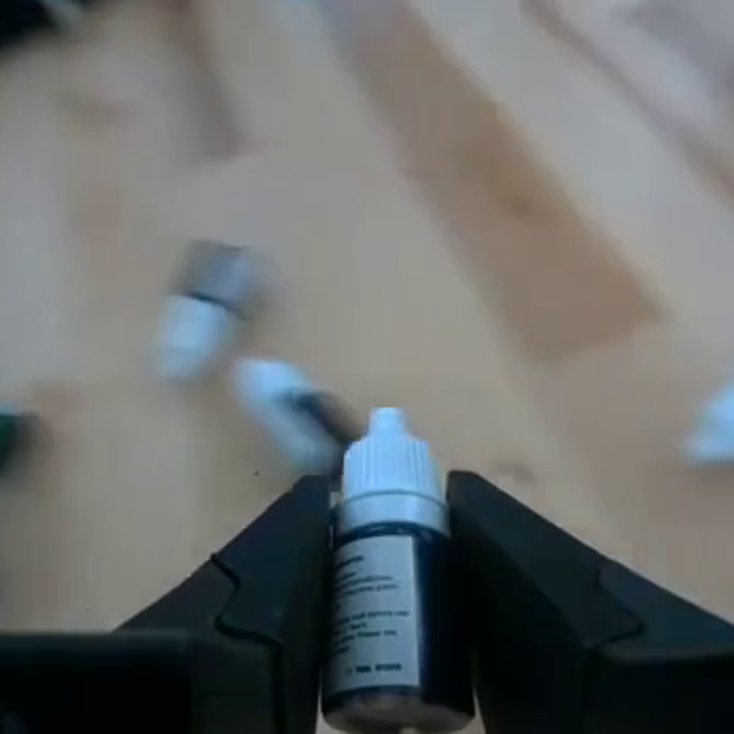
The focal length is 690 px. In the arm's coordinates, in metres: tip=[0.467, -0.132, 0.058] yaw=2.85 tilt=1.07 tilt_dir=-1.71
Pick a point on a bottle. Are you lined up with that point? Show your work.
Bottle: pixel (395, 675)
Going straight down, the gripper lands at: (394, 508)
Offset right in the image ≈ 0.002 m
Offset up in the image ≈ -0.031 m
Image right, in the arm's axes = (cos(yaw), sin(yaw)) = (cos(2.85), sin(2.85)) = (-0.958, 0.287)
Image up, in the arm's axes = (-sin(yaw), cos(yaw)) = (-0.287, -0.958)
Move = offset right · image right + offset up · image up = 0.002 · (-0.958, 0.287) + (-0.031) · (-0.287, -0.958) = (0.007, 0.030) m
Target = tip + move = (0.467, -0.132) + (0.007, 0.030) = (0.474, -0.102) m
Length of the move = √(0.007² + 0.030²) = 0.031 m
Lined up (within 0.02 m)? 0.031 ≥ 0.02, so no
